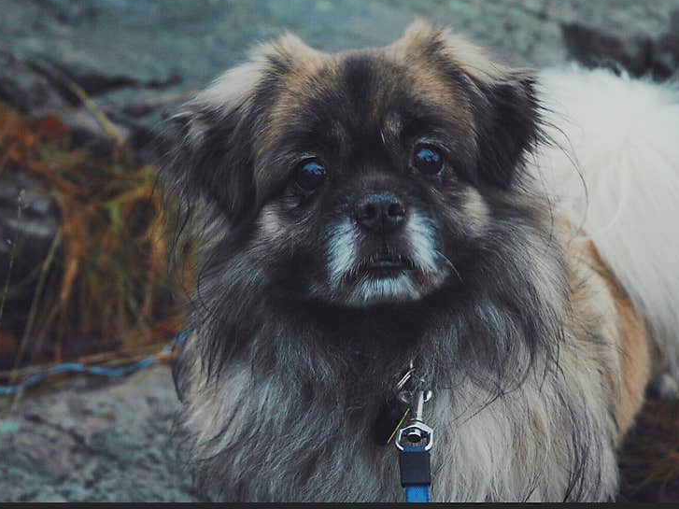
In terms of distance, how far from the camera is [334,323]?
230cm

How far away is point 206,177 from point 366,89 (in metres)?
0.58

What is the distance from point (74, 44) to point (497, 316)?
380 centimetres

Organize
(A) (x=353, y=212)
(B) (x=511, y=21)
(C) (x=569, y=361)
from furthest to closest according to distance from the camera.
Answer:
(B) (x=511, y=21) > (C) (x=569, y=361) > (A) (x=353, y=212)

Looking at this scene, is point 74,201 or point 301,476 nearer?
point 301,476

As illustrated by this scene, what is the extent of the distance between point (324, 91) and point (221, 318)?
74 centimetres

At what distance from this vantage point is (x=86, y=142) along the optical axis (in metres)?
4.56

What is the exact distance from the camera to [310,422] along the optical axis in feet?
7.82

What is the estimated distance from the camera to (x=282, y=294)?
230cm

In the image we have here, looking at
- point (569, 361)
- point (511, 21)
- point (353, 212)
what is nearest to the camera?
point (353, 212)

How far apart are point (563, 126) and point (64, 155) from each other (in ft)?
8.91

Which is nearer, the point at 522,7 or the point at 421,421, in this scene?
the point at 421,421

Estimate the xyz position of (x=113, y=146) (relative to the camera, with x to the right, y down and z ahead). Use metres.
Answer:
(-1.29, -0.62, 4.57)

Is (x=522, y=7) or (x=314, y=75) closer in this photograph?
(x=314, y=75)

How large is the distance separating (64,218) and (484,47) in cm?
243

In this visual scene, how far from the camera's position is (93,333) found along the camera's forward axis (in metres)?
4.06

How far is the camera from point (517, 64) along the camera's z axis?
9.07 ft

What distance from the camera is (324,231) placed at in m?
2.13

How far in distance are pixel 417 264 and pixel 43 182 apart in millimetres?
2818

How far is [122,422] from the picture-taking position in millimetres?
3356

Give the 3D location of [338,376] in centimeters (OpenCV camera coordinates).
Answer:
(0, 36, 233)

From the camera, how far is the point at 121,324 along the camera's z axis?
403 cm

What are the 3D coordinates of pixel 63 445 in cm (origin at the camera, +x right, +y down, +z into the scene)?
(-111, 77, 322)
